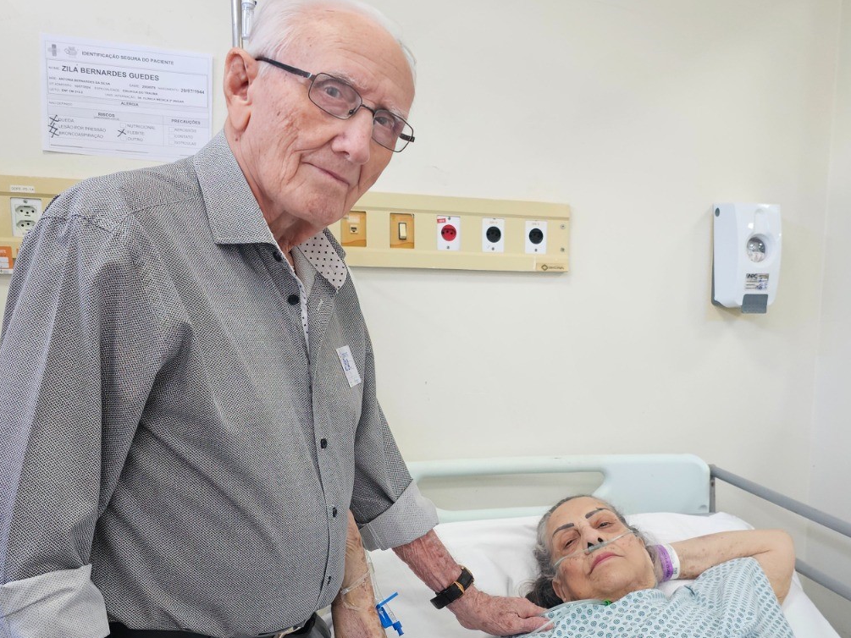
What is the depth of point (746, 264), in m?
2.34
